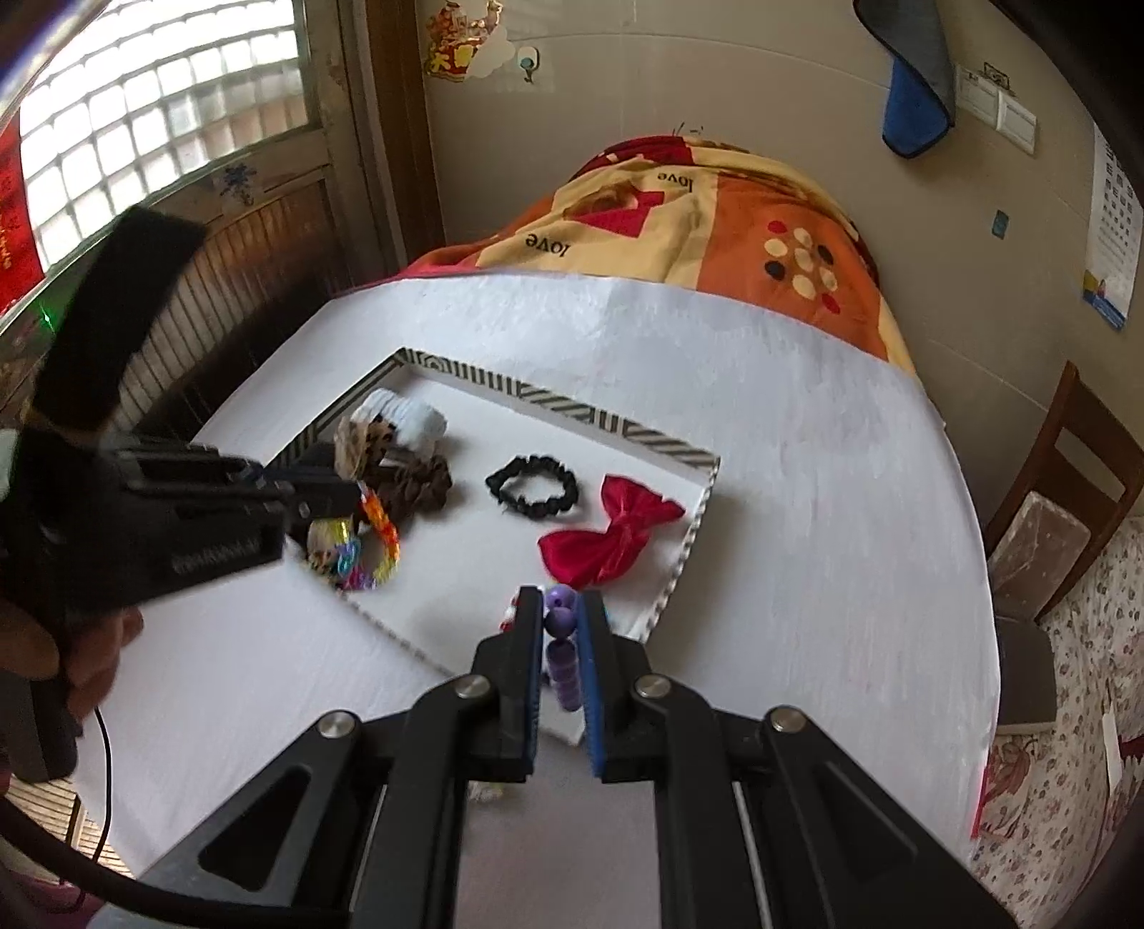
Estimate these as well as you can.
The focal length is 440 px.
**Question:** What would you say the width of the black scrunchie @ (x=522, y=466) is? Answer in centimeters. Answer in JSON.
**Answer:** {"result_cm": 5.4}

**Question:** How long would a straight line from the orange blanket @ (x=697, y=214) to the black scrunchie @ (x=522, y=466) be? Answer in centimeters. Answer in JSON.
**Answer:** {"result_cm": 41.2}

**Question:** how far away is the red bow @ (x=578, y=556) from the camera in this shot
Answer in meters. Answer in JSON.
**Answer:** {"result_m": 0.281}

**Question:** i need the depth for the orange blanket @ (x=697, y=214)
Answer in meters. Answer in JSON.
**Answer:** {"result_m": 0.462}

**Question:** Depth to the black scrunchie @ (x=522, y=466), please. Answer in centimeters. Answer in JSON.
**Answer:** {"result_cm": 34.4}

